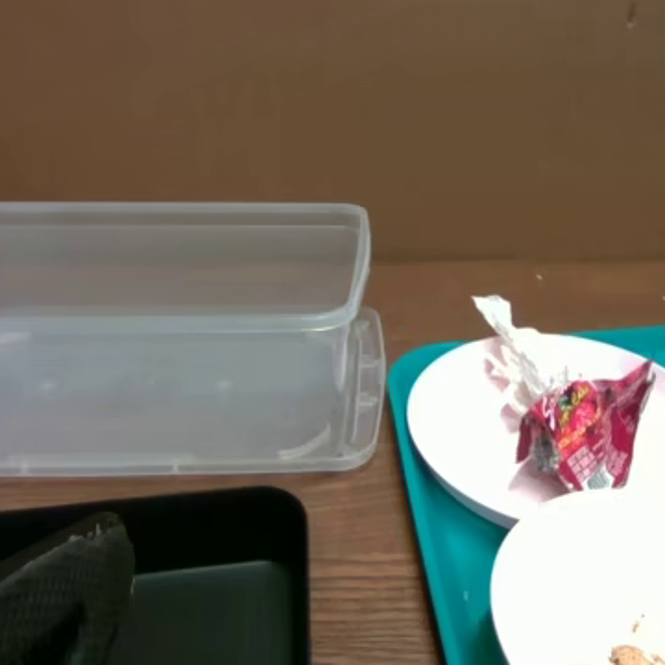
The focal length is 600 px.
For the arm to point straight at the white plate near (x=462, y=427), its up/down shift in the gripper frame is 14.4 centimeters down.
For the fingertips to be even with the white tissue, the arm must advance 27.8 centimeters.
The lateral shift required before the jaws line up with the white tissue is 6.7 centimeters to the right.
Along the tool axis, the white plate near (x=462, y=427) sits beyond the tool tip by 23.8 centimeters.
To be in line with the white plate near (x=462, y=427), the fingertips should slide 2.5 centimeters to the right.
